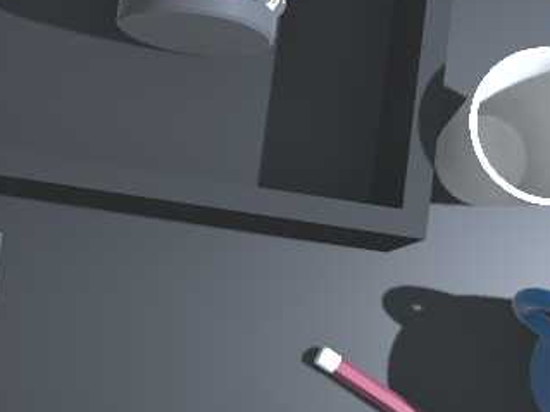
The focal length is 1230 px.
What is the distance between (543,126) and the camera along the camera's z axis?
67.6 centimetres

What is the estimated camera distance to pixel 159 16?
1.993 feet

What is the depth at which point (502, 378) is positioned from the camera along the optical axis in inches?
27.03

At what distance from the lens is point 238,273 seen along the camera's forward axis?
2.199ft

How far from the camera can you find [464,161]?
0.62 meters

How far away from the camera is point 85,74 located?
2.188 feet

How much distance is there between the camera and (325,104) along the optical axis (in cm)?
68.6
